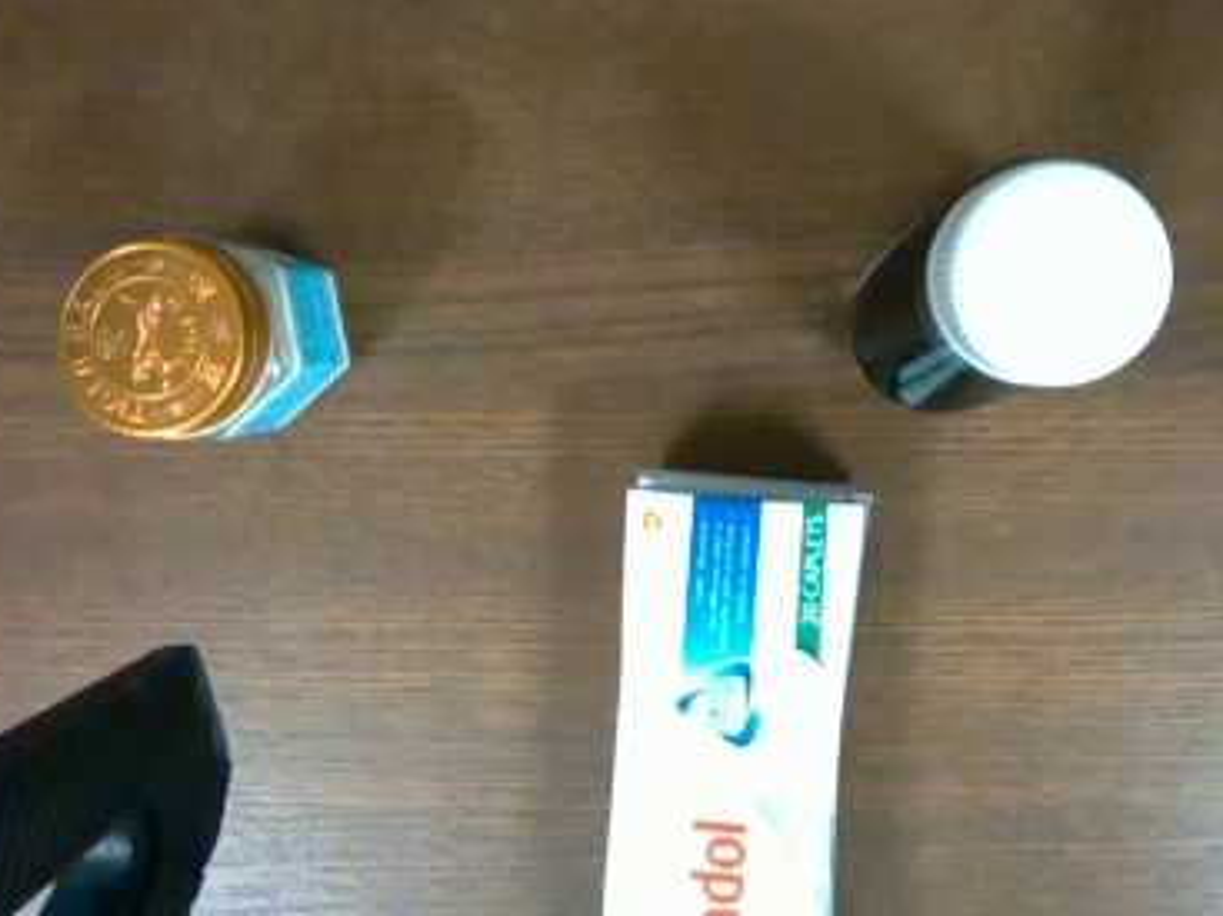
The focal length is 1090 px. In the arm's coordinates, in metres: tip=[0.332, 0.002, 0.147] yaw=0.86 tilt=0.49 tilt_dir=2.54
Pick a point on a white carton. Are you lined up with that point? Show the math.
White carton: pixel (738, 544)
Where the gripper would land: (783, 502)
Error right in the image ≈ -0.009 m
Error up in the image ≈ -0.009 m
Image right, in the arm's axes = (cos(yaw), sin(yaw)) = (cos(0.86), sin(0.86)) = (0.652, 0.758)
Image up, in the arm's axes = (-sin(yaw), cos(yaw)) = (-0.758, 0.652)
Move = error right * image right + error up * image up = -0.009 * (0.652, 0.758) + (-0.009) * (-0.758, 0.652) = (0.001, -0.013) m
New position = tip + move = (0.332, 0.002) + (0.001, -0.013) = (0.333, -0.011) m
Distance to move = sqrt(0.001^2 + (-0.013)^2) = 0.013 m
Lined up (within 0.02 m)? 0.013 < 0.02, so yes
